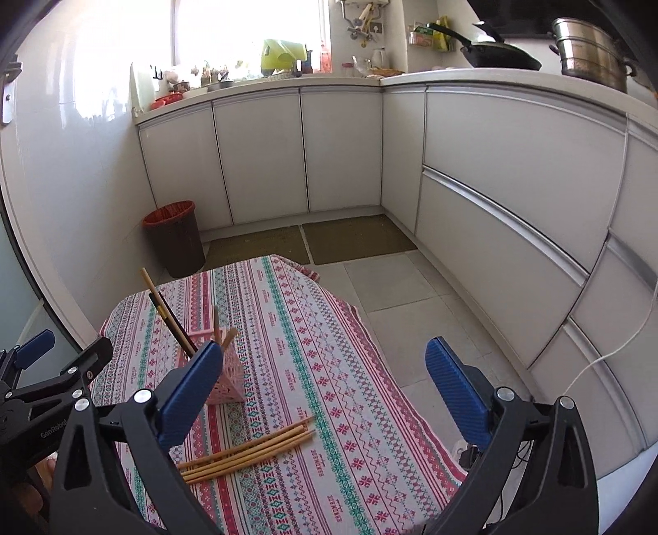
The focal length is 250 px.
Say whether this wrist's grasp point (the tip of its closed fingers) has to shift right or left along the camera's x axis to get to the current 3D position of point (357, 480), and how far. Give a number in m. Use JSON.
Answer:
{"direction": "right", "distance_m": 0.041}

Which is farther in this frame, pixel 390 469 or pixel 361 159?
pixel 361 159

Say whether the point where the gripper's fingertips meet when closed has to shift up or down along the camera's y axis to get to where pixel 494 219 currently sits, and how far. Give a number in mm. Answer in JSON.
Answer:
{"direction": "up", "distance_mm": 179}

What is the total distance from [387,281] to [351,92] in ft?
2.91

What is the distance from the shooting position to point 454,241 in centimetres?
78.3

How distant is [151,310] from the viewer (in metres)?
0.51

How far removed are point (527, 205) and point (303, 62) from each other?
154.0 centimetres

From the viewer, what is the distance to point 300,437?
292mm

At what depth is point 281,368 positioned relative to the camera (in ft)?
1.29

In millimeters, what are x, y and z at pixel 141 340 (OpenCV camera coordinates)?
(-403, 149, 435)

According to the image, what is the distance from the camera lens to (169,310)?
1.029 feet

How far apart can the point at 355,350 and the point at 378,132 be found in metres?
1.11

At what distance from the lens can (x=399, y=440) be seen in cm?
27.8

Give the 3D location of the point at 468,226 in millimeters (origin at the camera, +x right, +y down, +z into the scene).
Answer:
(451, -142, 697)

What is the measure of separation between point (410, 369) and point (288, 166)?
1015mm

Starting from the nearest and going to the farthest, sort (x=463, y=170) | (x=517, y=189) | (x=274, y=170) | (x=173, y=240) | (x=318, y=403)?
(x=318, y=403), (x=517, y=189), (x=463, y=170), (x=173, y=240), (x=274, y=170)

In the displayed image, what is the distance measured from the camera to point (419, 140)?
838 millimetres

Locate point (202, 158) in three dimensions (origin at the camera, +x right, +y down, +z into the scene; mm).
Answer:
(-575, -535, 1012)

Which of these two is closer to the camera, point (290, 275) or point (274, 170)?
point (290, 275)

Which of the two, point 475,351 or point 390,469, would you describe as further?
point 475,351

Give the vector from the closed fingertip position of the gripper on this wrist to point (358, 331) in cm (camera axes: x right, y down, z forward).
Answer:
(6.2, 7.4, 32.9)

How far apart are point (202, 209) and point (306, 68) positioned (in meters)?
1.12

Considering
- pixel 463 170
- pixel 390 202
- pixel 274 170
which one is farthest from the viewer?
pixel 390 202

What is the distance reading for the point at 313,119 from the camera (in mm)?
1026

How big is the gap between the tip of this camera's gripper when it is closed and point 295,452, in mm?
257

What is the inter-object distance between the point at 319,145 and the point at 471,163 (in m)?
0.74

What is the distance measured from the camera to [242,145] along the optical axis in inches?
40.50
